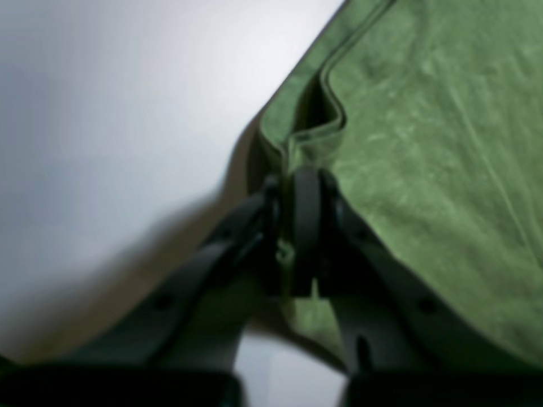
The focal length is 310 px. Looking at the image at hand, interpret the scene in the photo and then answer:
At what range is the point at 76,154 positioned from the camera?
114 millimetres

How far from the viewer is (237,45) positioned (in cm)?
13.2

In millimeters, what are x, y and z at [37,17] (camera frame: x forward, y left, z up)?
(105, 76, 61)

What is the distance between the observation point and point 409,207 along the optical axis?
0.168m

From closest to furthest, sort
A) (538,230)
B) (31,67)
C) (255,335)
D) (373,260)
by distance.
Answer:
(373,260) → (31,67) → (255,335) → (538,230)

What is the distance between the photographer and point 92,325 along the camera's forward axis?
12.0 centimetres

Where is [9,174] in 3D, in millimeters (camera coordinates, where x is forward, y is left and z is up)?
(107, 86, 9)

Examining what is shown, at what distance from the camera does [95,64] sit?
113 millimetres

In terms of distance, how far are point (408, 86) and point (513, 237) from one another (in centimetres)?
14.3

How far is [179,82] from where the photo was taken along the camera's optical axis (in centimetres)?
12.5

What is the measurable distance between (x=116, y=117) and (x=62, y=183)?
3.0 centimetres

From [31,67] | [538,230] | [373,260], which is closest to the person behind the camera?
[373,260]

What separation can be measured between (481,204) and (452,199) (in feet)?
0.093

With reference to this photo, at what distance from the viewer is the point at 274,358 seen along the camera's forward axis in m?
0.154

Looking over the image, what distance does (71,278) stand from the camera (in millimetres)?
116

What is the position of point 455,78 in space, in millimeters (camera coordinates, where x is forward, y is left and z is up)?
(172, -107, 73)

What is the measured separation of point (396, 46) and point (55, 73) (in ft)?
0.487

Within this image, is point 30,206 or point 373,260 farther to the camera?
point 30,206

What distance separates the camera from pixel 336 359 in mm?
170

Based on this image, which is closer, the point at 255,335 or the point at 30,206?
the point at 30,206

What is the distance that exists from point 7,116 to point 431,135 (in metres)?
0.188

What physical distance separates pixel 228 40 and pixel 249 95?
0.023 m
